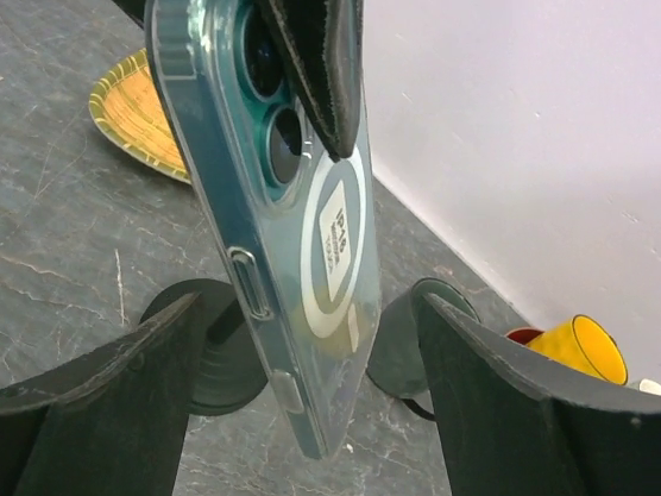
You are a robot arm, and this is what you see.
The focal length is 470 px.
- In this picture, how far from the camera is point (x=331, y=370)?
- about 14.4 cm
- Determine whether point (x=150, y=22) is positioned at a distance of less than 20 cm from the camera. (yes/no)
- yes
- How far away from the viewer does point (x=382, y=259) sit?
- about 56.2 cm
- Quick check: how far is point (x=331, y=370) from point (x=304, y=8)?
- about 10.5 cm
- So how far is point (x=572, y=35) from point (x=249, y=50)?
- about 55.5 cm
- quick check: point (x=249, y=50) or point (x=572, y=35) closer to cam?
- point (x=249, y=50)
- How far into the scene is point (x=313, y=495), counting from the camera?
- about 35.4 cm
